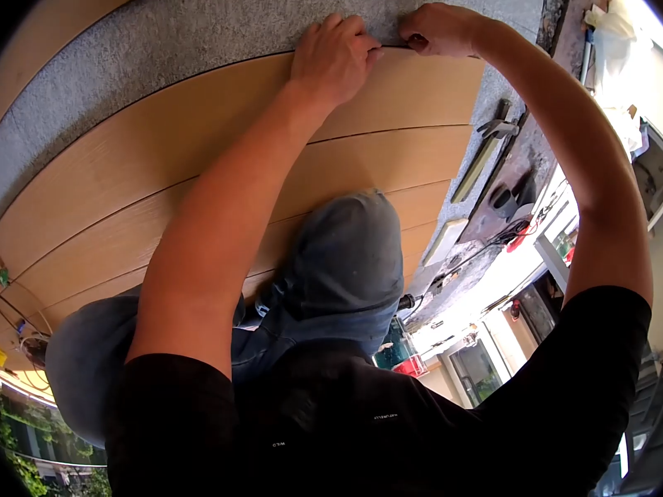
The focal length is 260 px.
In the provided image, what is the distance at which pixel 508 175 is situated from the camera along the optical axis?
2.438 feet

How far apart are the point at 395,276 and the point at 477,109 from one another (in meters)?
0.412

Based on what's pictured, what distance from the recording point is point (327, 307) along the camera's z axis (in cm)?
43.2

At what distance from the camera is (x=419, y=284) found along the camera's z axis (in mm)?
1126

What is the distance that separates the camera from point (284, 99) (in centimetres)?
22.7

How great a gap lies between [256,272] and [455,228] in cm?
62.8

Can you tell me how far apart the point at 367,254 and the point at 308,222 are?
127 millimetres

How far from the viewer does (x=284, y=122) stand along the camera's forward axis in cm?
21.9

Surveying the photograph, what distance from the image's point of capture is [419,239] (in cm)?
76.1

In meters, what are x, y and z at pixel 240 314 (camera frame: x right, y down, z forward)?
(-0.192, 0.137, 0.503)

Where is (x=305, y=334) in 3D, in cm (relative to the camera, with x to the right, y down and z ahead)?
(-4.2, 13.6, 39.1)

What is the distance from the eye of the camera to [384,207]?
40.8 cm

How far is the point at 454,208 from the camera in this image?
716 mm

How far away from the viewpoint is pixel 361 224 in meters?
0.403

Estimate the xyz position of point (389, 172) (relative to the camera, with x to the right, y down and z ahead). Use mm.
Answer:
(110, -146, 472)
